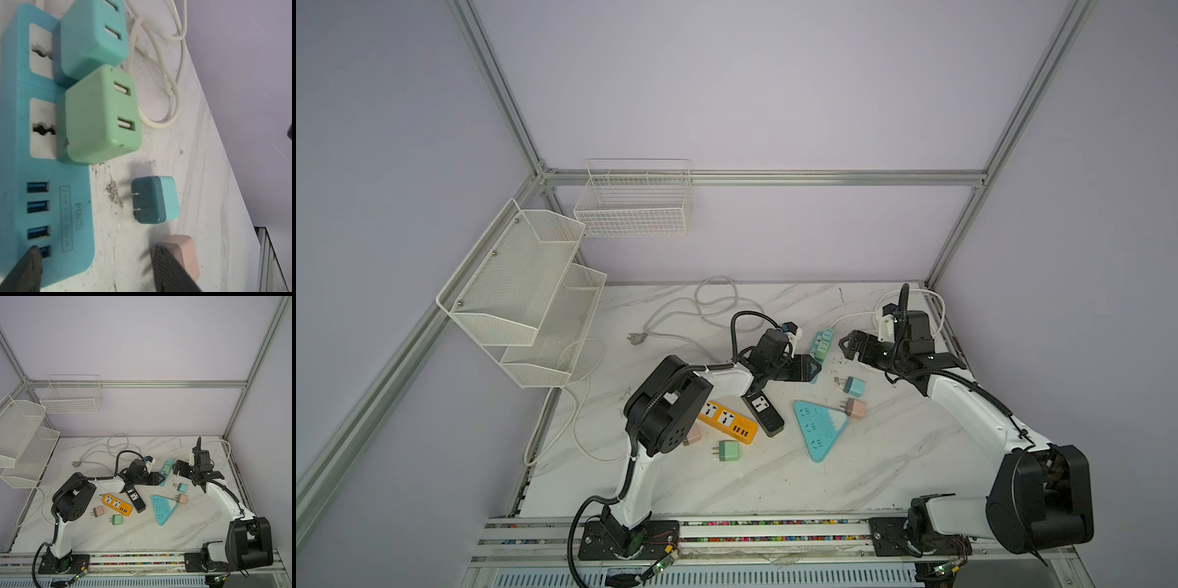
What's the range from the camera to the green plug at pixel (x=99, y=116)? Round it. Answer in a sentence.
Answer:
The green plug at pixel (x=99, y=116) has a depth from the camera of 9 centimeters.
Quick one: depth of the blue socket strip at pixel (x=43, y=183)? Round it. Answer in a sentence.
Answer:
The depth at the blue socket strip at pixel (x=43, y=183) is 10 centimeters.
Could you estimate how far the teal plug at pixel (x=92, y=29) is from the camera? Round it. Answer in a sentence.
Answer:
The image puts the teal plug at pixel (x=92, y=29) at a depth of 10 centimeters.
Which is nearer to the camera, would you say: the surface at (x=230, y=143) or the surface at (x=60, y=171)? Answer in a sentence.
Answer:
Comparing the surface at (x=230, y=143) with the surface at (x=60, y=171), the nearer to the camera is the surface at (x=60, y=171).
